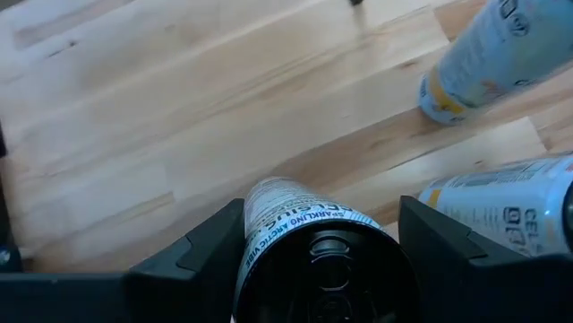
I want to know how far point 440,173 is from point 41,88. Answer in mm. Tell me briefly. Estimated: 417 mm.
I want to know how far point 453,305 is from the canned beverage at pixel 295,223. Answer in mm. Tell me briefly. Estimated: 44 mm.
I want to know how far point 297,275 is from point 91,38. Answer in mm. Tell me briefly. Estimated: 358 mm.
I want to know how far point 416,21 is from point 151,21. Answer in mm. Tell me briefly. Estimated: 271 mm.
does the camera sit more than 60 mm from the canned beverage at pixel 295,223 Yes
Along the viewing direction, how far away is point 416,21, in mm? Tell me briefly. Its depth is about 277 mm.
